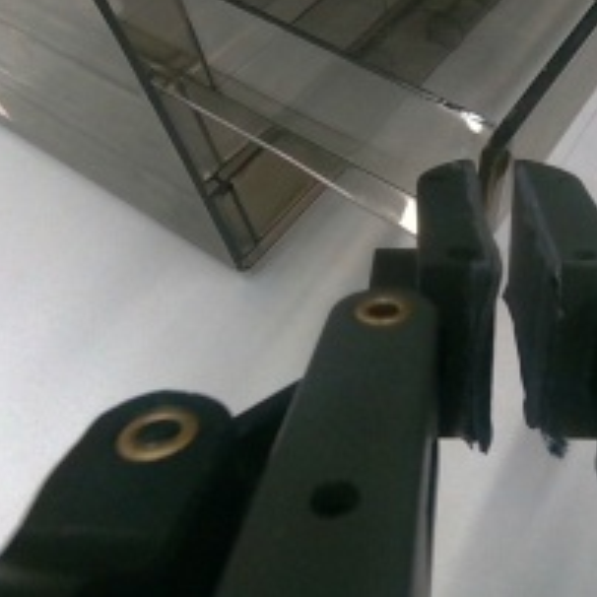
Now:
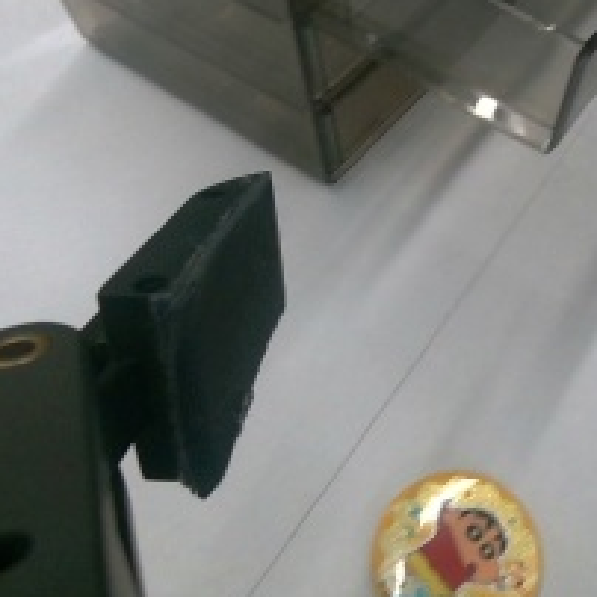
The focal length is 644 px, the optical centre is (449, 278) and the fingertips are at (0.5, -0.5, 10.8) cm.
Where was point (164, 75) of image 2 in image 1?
[51, 145]
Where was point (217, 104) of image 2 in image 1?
[110, 179]
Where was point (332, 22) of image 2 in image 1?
[201, 93]
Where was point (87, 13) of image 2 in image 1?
out of view
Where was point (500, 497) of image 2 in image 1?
out of view
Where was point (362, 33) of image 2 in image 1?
[239, 109]
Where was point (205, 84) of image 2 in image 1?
[91, 157]
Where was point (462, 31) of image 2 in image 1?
[368, 106]
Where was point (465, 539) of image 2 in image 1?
out of view
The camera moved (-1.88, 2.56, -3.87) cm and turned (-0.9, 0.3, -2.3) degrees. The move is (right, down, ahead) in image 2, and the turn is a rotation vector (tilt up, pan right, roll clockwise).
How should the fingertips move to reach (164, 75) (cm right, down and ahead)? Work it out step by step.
In image 1: (51, 145)
Lens distortion: small
Corrected for the turn = (51, 145) rotated by (0.9, -0.3, 2.3) degrees = (51, 118)
Disparity in x = 51 − 164 = -113 px
Pixels from centre = 51 − 449 = -398 px
Depth = (focal length × move right − pixels from centre × move ahead) / disparity = (644 × (-1.88) − (-398) × (-3.87)) / (-113) = (-1210.72 − 1540.26) / (-113) = -2750.98 / (-113) = 24.3 cm
Right of the camera ≈ -10.9 cm
Down from the camera ≈ -7.7 cm
From the fingertips = (right, down, depth) − fingertips = (-10.9, -7.7, 24.3) − (0.5, -0.5, 10.8) = (-11.4, -7.2, 13.5) cm
Between the fingers? no
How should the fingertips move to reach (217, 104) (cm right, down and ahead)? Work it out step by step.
In image 1: (110, 179)
Lens distortion: small
Corrected for the turn = (110, 179) rotated by (0.9, -0.3, 2.3) degrees = (109, 155)
Disparity in x = 109 − 217 = -108 px
Pixels from centre = 109 − 449 = -340 px
Depth = (focal length × move right − pixels from centre × move ahead) / disparity = (644 × (-1.88) − (-340) × (-3.87)) / (-108) = (-1210.72 − 1315.8) / (-108) = -2526.52 / (-108) = 23.4 cm
Right of the camera = (x − centre x) × depth / focal length = (217 − 449) × 23.4 / 644 = -8.4 cm
Down from the camera = (y − centre y) × depth / focal length = (104 − 278) × 23.4 / 644 = -6.3 cm
From the fingertips = (right, down, depth) − fingertips = (-8.4, -6.3, 23.4) − (0.5, -0.5, 10.8) = (-8.9, -5.8, 12.6) cm
Between the fingers? no
